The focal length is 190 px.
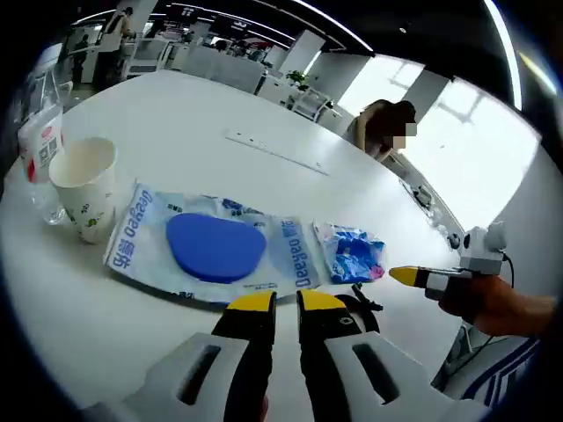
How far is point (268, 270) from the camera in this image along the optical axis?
0.621 feet

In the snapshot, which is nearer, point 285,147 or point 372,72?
point 285,147

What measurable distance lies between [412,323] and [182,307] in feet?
1.203

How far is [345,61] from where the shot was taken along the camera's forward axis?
354.5 centimetres

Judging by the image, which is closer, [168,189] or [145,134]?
[168,189]

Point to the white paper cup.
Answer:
[85, 186]

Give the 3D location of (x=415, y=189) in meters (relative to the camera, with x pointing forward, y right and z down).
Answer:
(1.347, 1.139, -0.181)

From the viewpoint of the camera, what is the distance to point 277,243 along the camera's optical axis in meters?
0.212

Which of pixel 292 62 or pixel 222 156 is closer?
pixel 222 156

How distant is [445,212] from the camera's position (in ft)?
5.478

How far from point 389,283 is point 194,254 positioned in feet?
1.059

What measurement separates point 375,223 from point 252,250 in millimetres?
349

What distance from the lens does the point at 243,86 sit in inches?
32.34

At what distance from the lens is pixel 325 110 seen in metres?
2.938

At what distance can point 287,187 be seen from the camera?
335 mm

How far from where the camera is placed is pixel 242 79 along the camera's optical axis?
2.613ft

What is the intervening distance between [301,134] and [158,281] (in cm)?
63.2

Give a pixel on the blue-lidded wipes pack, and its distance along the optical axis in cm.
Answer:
[214,249], 16.9 cm

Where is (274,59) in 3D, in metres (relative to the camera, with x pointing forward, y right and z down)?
(4.142, -0.371, -4.442)
